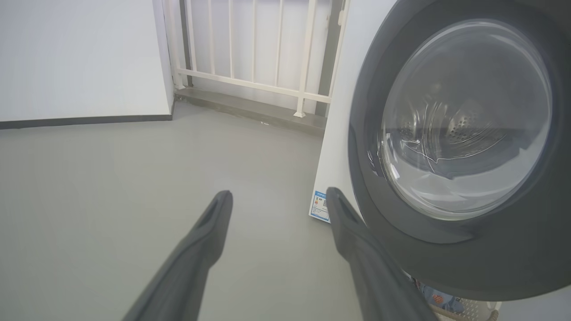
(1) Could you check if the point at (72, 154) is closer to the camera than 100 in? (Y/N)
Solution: Y
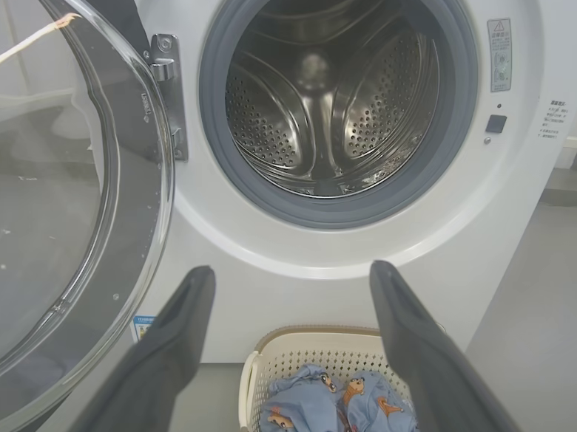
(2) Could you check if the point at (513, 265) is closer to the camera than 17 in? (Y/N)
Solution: N
